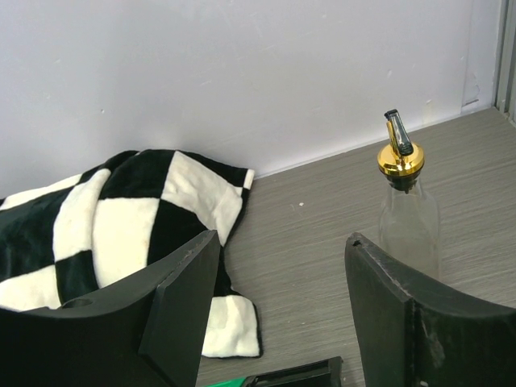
Q: fingertips to the yellow-capped bottle at [409, 211], forward component along the tool axis only? [cm] Answer in JSON.
A: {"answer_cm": 9.8}
Q: Fingertips: closer than 30 cm to the gold pourer at [400, 156]? Answer in JSON.
A: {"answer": true}
Q: How far left/right must the TCP travel to sit in line with the yellow-capped bottle at [409, 211]? [cm] Answer in JSON. Positive means right.
A: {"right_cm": 10.8}
